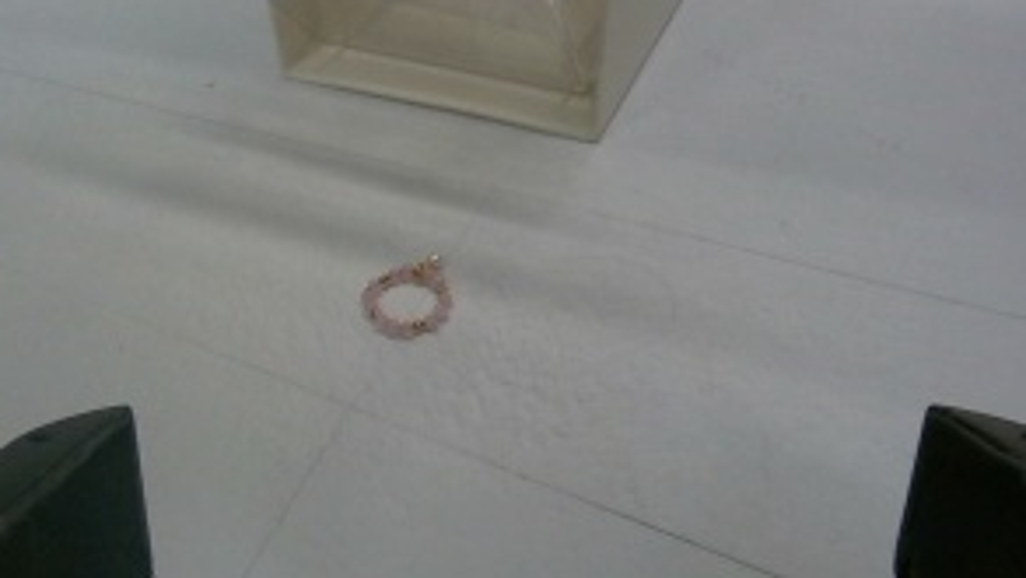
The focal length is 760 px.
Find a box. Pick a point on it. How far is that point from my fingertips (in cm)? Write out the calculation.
Where the fingertips would meet: pixel (510, 429), depth ≈ 11.2 cm
Box: pixel (516, 43), depth ≈ 28.0 cm
Ahead = object depth - fingertip depth = 28.0 - 11.2 = 16.8 cm
Right of the fingertips ≈ 1.6 cm
Down from the fingertips ≈ -13.2 cm
Straight-line distance = sqrt(ahead^2 + right^2 + down^2) = sqrt(16.8^2 + 1.6^2 + (-13.2)^2) = 21.4 cm
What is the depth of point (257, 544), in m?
0.204
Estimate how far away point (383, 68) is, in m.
0.302
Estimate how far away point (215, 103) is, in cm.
31.1
